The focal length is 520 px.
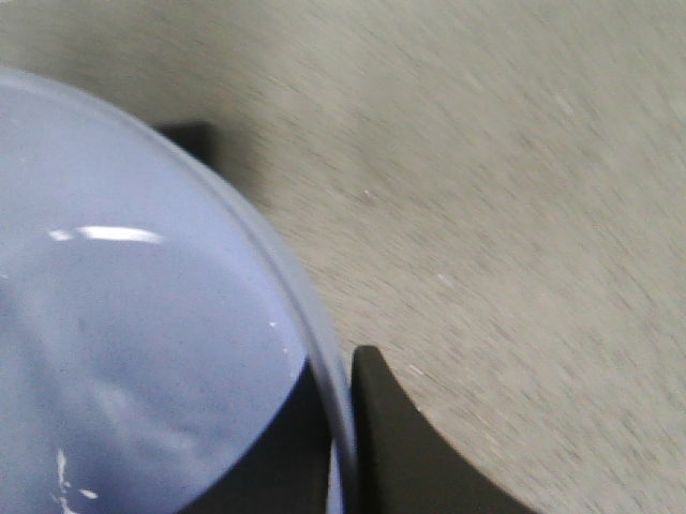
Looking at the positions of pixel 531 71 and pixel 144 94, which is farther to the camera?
pixel 144 94

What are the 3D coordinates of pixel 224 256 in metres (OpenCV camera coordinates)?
(-0.036, 0.003, 0.154)

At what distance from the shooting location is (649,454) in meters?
0.27

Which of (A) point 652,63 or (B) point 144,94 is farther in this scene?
(B) point 144,94

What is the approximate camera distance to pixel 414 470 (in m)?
0.07

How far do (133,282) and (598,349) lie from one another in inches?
9.27

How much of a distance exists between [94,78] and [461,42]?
0.24 meters

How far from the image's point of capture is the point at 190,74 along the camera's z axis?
1.126 ft

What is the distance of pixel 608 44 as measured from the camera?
311 millimetres

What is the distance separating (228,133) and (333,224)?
0.299 feet

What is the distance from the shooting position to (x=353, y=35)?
333mm

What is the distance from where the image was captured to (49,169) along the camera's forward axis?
14.6 centimetres

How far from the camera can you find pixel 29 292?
0.538 ft

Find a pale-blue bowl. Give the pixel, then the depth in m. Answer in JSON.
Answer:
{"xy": [129, 353], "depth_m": 0.165}

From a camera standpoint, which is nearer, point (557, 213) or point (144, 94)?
point (557, 213)

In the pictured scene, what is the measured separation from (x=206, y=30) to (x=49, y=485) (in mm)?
284

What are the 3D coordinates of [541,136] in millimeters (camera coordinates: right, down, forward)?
(113, -64, 307)

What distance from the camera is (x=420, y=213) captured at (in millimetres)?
307
